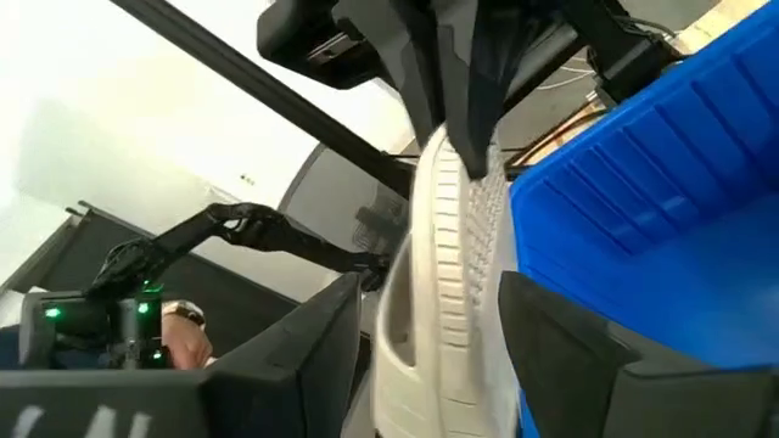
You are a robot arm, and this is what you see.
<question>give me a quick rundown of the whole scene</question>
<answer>A pale, ridged object with a textured side is upright in the middle, with black gripper fingers at its top and dark jaws on either side of it near the bottom. A blue ribbed bin takes up the right side. On the left there's a black jointed arm, some gear with green lights and part of a person's hand, with a bright white area above.</answer>
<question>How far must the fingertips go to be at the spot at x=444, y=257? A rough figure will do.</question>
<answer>0.02 m</answer>
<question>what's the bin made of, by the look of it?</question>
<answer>It looks like molded plastic.</answer>
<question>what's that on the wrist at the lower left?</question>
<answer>a watch or bracelet</answer>
